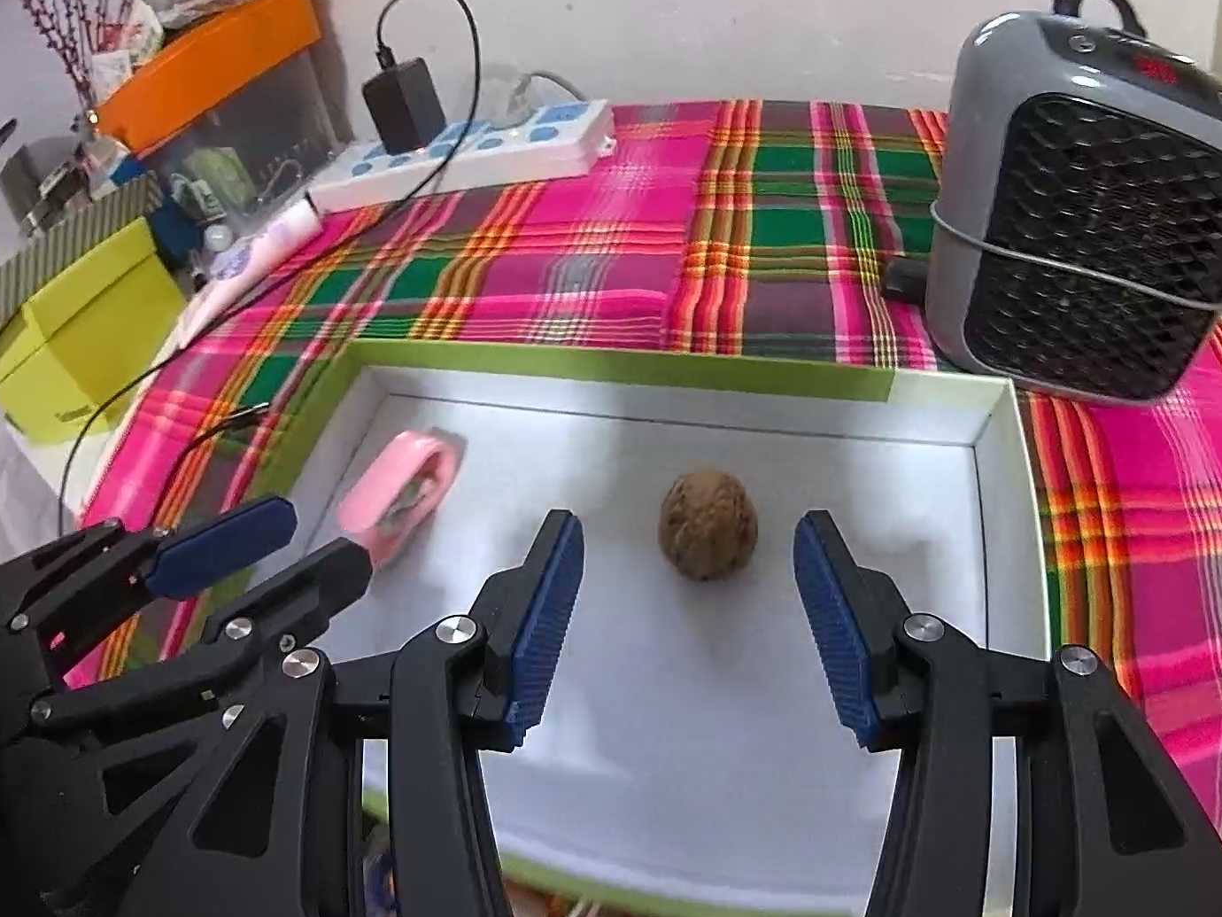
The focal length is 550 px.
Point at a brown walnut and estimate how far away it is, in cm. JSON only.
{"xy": [708, 523], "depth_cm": 13.4}
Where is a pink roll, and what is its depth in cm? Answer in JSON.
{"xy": [401, 496], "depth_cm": 16.0}
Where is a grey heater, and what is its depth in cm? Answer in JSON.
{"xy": [1094, 235], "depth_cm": 12.0}
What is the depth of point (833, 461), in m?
0.169
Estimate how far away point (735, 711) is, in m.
0.126
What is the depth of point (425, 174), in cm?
32.8
